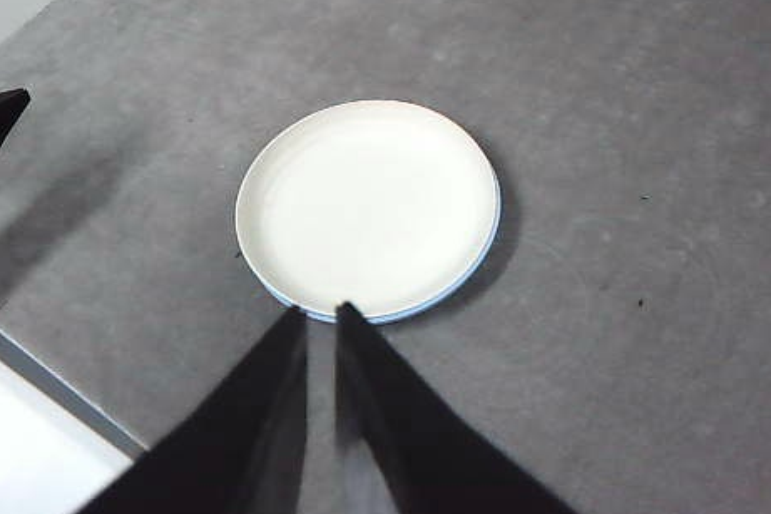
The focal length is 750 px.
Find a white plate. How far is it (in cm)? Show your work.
Pixel: (368, 208)
Edge pixels: (236, 211), (499, 211)
Span in pixels = 499 - 236 = 263 px
True span ~ 20.5 cm
Depth = focal length * true span / span in pixels = 750 * 20.5 / 263 = 58.5 cm
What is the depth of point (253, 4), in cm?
83.1
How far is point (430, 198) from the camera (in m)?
0.58
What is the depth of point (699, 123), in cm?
57.8
